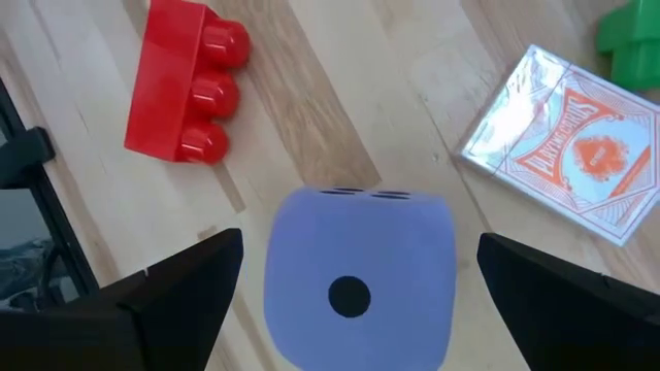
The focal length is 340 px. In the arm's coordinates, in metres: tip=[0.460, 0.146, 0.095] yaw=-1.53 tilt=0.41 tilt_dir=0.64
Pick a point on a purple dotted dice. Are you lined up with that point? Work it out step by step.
Purple dotted dice: pixel (356, 274)
Where the gripper would land: (371, 232)
Error right in the image ~ -0.006 m
Error up in the image ~ -0.017 m
Image right, in the arm's axes = (cos(yaw), sin(yaw)) = (cos(-1.53), sin(-1.53)) = (0.041, -0.999)
Image up, in the arm's axes = (-sin(yaw), cos(yaw)) = (0.999, 0.041)
Move = error right * image right + error up * image up = -0.006 * (0.041, -0.999) + (-0.017) * (0.999, 0.041) = (-0.017, 0.005) m
Target = tip + move = (0.460, 0.146) + (-0.017, 0.005) = (0.443, 0.151) m
Length of the move = sqrt((-0.017)**2 + 0.005**2) = 0.018 m
Lined up (within 0.02 m)? 0.018 < 0.02, so yes
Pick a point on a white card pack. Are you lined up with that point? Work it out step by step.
White card pack: pixel (563, 144)
Where the gripper would land: (371, 232)
Error right in the image ~ 0.089 m
Error up in the image ~ 0.038 m
Image right, in the arm's axes = (cos(yaw), sin(yaw)) = (cos(-1.53), sin(-1.53)) = (0.041, -0.999)
Image up, in the arm's axes = (-sin(yaw), cos(yaw)) = (0.999, 0.041)
Move = error right * image right + error up * image up = 0.089 * (0.041, -0.999) + 0.038 * (0.999, 0.041) = (0.042, -0.087) m
Target = tip + move = (0.460, 0.146) + (0.042, -0.087) = (0.502, 0.059) m
Length of the move = sqrt(0.042**2 + (-0.087)**2) = 0.097 m
Lined up (within 0.02 m)? 0.097 >= 0.02, so no
